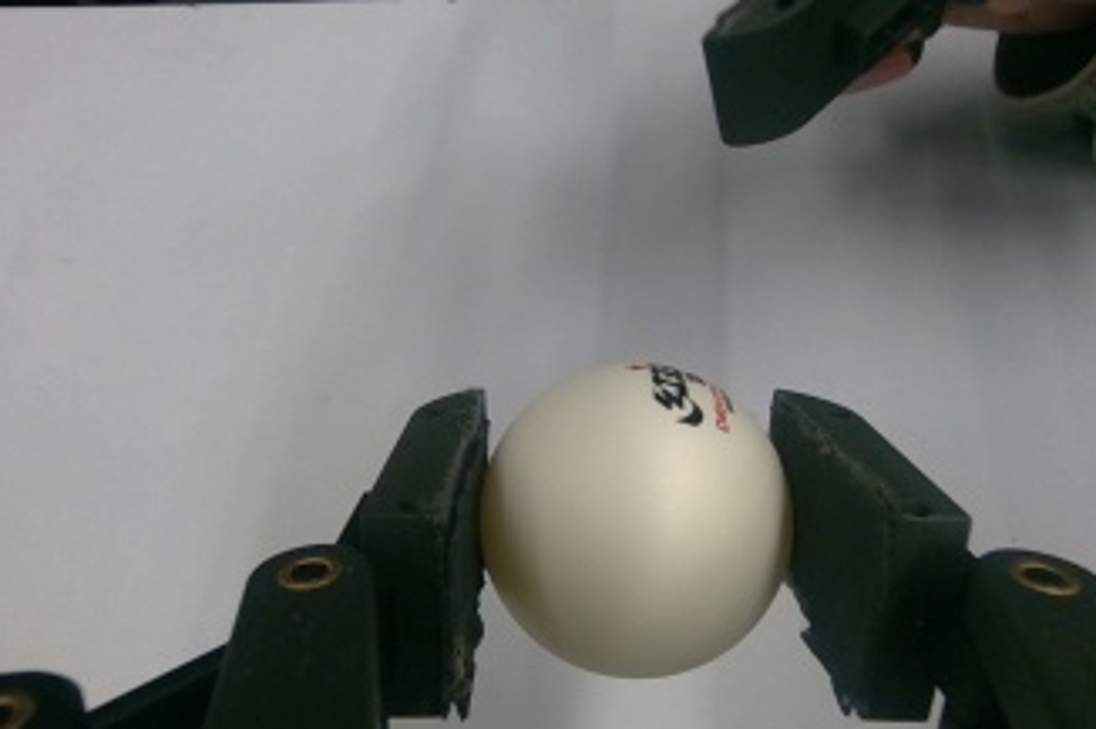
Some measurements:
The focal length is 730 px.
Input: Quick check: width of the white ping-pong ball near column 637, row 519, in centimetres? No need to be exact. Digits only.
Output: 3
Input: In this picture, how far from the camera is the white ping-pong ball near column 637, row 519, in centimetres? No need to be exact. Digits only.
Output: 7
